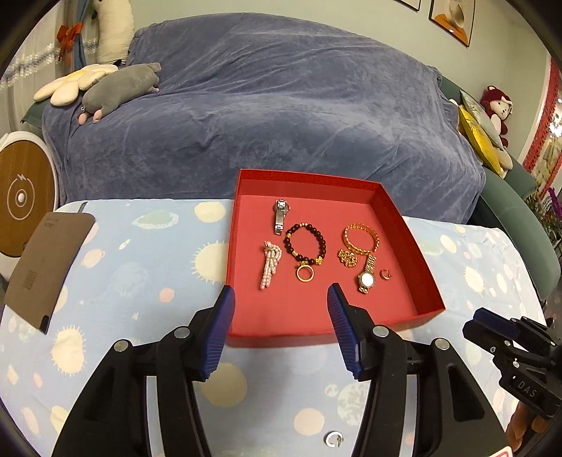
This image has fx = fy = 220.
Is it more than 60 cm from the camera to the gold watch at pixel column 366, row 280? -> No.
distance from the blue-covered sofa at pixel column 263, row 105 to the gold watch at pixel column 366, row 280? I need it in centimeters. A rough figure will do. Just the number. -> 70
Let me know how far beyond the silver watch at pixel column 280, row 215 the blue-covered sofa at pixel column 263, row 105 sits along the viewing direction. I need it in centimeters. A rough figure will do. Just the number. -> 38
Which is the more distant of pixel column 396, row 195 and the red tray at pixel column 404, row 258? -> pixel column 396, row 195
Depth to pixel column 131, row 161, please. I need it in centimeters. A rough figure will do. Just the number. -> 62
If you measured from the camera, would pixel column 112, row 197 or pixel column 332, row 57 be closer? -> pixel column 112, row 197
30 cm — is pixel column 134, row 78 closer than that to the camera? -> No.
